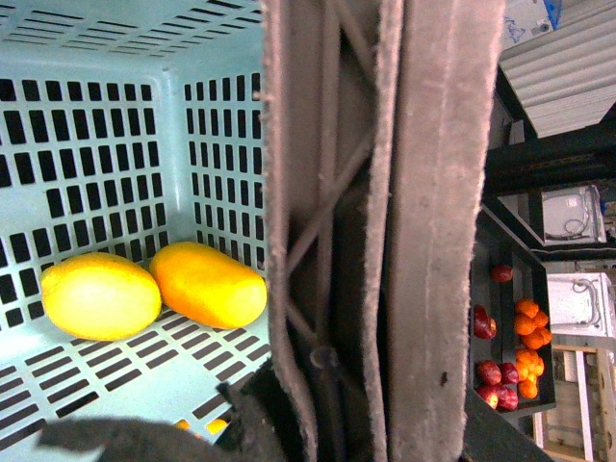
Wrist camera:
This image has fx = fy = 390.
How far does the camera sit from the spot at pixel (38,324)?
28.5 cm
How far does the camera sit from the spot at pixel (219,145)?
30.7 cm
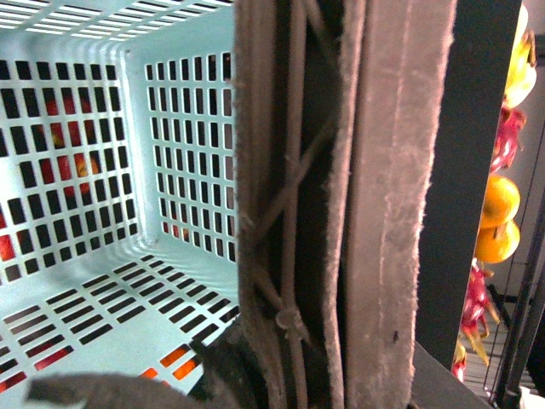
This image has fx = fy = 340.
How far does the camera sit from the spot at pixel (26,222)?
28.5 cm
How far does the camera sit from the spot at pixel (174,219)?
36.1 cm
